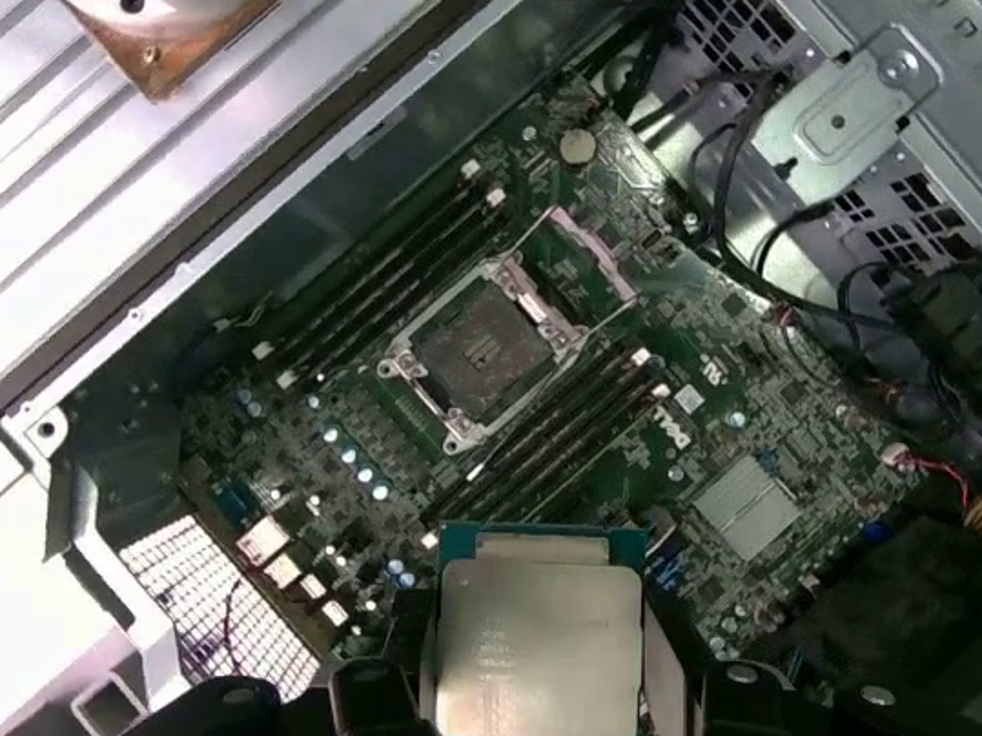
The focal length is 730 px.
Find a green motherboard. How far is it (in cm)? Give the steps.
Position in the image: (523, 352)
Edges: (348, 615), (734, 284)
Size in pixels = sqrt((734 - 348)**2 + (615 - 284)**2) = 508 px
Actual size ~ 27.8 cm
Distance = focal length * actual size / size in pixels = 730 * 27.8 / 508 = 39.9 cm
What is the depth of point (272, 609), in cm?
36.0
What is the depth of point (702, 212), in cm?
40.0
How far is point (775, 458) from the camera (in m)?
0.398
